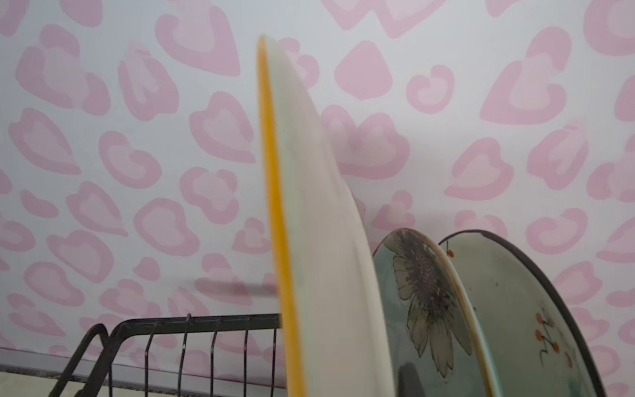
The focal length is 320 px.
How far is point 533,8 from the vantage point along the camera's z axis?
8.70 inches

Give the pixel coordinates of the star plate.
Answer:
(322,262)

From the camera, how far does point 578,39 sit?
22.2cm

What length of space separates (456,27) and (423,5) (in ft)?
0.099

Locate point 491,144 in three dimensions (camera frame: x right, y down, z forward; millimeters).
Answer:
(159, -46, 272)

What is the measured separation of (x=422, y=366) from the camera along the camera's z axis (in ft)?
0.585

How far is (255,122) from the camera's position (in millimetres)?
309

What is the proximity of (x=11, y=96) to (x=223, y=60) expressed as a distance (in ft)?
0.673

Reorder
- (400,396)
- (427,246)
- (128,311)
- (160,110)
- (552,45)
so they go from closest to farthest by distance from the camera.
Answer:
(400,396), (427,246), (552,45), (160,110), (128,311)

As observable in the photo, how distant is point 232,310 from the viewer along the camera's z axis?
1.426ft

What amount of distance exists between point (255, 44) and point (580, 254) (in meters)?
0.375

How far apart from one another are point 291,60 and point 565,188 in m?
0.277

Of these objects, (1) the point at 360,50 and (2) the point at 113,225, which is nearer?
(1) the point at 360,50

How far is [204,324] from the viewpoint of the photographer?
0.285 metres

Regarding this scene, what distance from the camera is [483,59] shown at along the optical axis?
0.244m

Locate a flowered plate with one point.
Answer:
[428, 312]

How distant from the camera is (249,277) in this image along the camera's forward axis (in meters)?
0.403

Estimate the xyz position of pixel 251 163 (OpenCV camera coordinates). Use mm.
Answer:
(-61, -32, 329)

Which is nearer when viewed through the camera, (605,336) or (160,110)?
(160,110)
